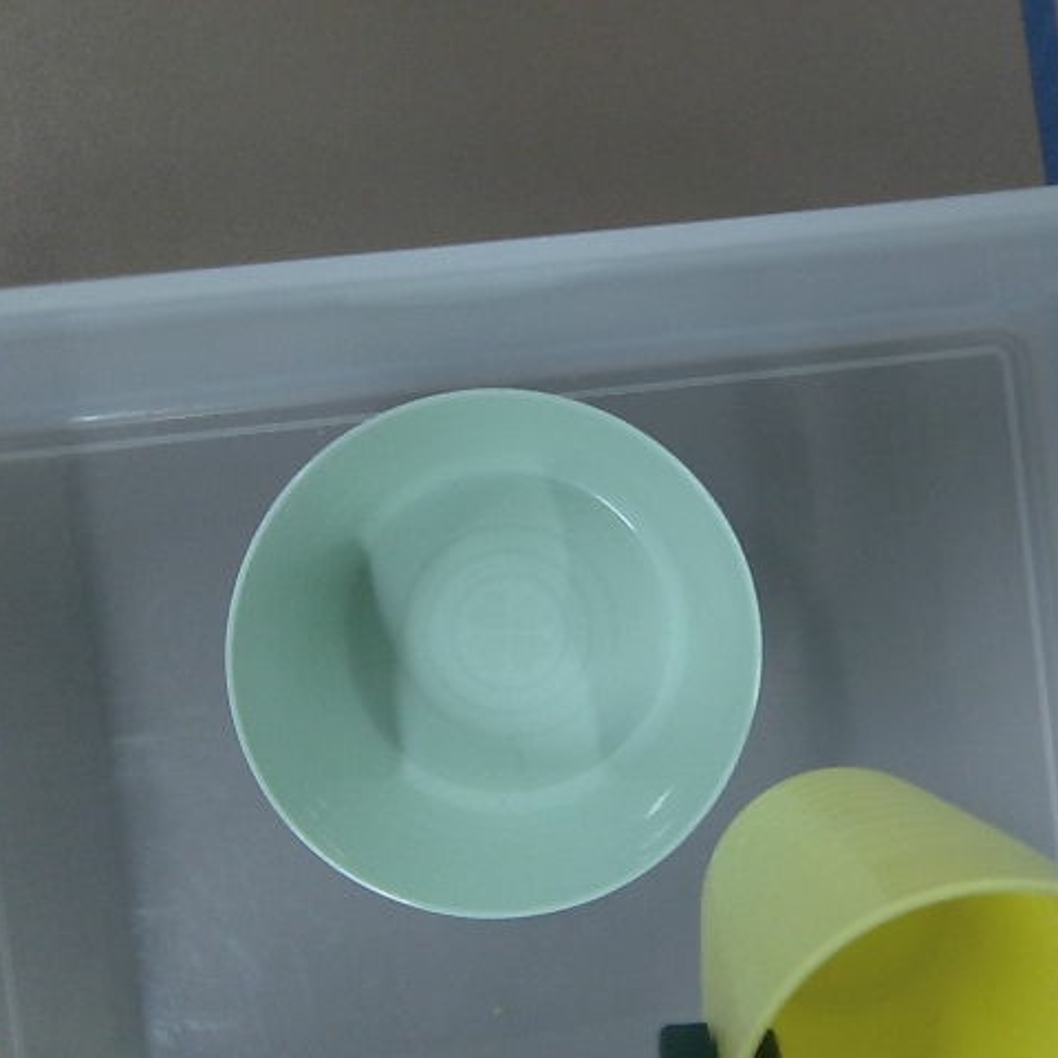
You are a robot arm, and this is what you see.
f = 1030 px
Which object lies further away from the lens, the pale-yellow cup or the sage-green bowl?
the sage-green bowl
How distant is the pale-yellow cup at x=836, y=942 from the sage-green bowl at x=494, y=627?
14.0 centimeters
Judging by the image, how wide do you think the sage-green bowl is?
12.1 centimeters
